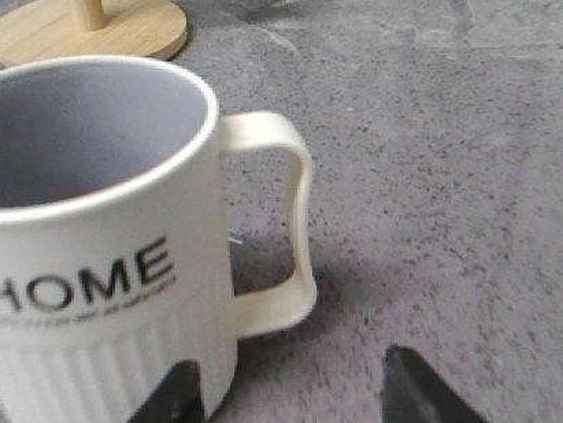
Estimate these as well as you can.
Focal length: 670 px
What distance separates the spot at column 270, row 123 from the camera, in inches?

about 7.5 inches

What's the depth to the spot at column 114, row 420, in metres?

about 0.186 metres

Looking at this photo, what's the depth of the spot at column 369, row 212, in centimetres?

about 29.4 centimetres

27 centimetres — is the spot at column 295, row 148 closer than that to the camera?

yes

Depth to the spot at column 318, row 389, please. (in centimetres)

about 21.9 centimetres

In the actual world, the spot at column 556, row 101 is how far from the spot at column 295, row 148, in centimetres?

about 23.3 centimetres

